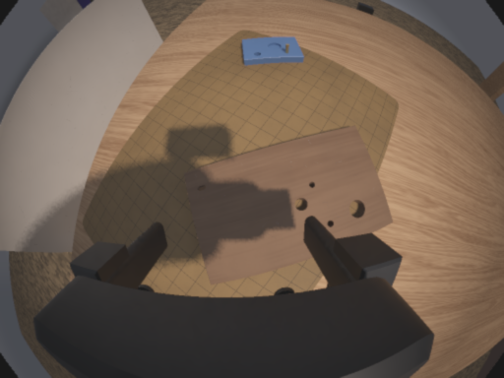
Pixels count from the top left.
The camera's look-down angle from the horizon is 77 degrees.
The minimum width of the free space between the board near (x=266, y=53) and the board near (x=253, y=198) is 10.8 centimetres.
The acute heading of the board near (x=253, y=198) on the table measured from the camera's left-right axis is 16 degrees.
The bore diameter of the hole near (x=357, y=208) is 1.6 centimetres.
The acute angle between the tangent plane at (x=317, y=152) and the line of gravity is 90 degrees.
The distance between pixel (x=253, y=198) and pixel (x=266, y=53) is 17.7 centimetres.
